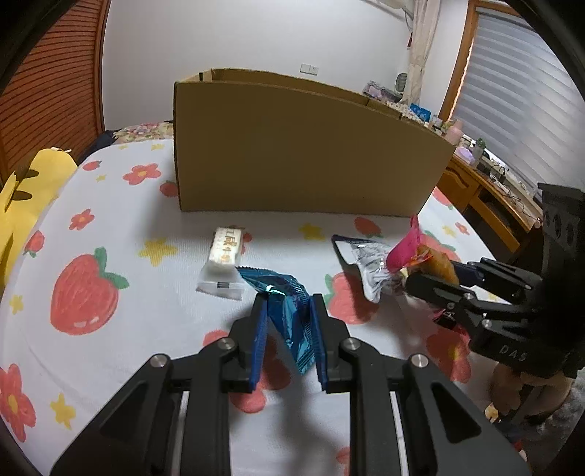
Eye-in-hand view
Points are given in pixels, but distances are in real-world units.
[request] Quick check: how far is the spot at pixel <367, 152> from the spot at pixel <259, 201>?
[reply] 115 mm
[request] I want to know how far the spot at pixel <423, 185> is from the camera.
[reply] 243 mm
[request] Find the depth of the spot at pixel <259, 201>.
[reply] 214 mm
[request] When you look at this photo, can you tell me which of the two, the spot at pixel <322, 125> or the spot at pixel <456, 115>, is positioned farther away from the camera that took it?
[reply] the spot at pixel <456, 115>
